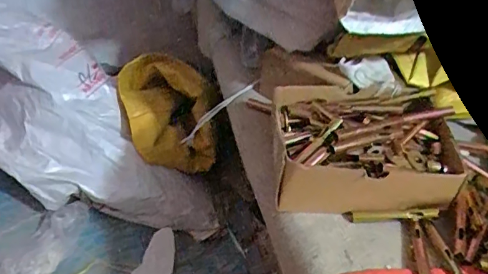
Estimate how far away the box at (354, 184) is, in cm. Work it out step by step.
Opposite edges: (277, 175), (466, 175)
Physical size ~ 21.6 cm
Size in pixels = 466 - 277 = 189 px
Focal length ~ 460 px
Distance = focal length * physical size / size in pixels = 460 * 21.6 / 189 = 52.6 cm
